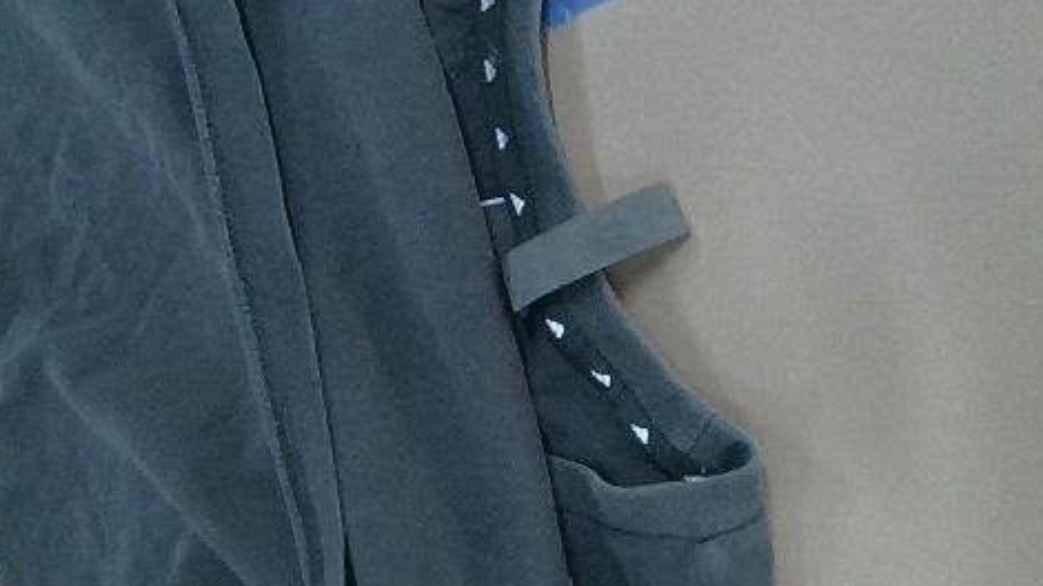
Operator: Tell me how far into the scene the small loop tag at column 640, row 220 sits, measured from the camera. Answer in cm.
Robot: 27.9 cm
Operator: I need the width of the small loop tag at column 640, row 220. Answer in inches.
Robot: 0.6 in
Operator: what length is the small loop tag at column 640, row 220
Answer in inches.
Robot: 2.1 in
